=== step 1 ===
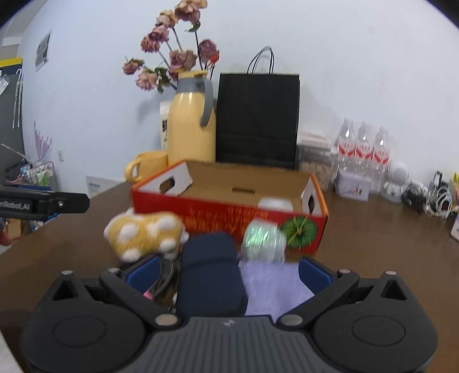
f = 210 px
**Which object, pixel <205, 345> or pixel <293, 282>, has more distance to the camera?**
Pixel <293, 282>

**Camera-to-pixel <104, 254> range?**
About 293 millimetres

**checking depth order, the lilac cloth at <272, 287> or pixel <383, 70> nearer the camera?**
The lilac cloth at <272, 287>

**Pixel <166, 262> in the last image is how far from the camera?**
About 261 millimetres

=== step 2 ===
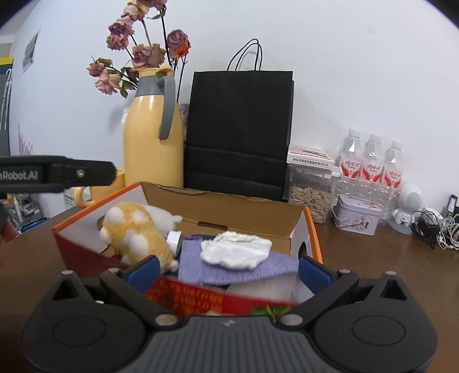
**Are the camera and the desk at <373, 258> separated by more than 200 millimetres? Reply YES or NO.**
YES

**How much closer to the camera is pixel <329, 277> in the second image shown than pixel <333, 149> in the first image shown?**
424 millimetres

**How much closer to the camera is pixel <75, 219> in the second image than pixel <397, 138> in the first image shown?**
281 millimetres

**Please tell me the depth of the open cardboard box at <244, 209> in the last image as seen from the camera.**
About 382 millimetres

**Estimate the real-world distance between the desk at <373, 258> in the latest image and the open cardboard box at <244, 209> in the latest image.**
About 269 millimetres

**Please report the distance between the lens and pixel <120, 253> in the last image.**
About 215 millimetres

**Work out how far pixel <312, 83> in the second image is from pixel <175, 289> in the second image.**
About 562 millimetres

